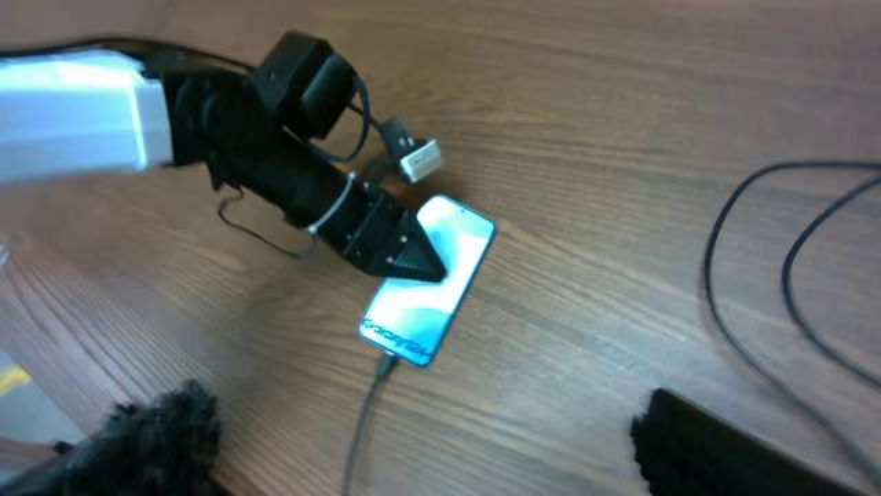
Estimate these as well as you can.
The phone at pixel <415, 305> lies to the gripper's left.
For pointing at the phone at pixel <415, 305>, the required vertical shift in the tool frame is down.
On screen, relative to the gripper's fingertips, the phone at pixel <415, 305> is higher.
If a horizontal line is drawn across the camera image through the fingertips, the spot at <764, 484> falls below it.
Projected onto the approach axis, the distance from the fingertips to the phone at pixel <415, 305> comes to 12 in.
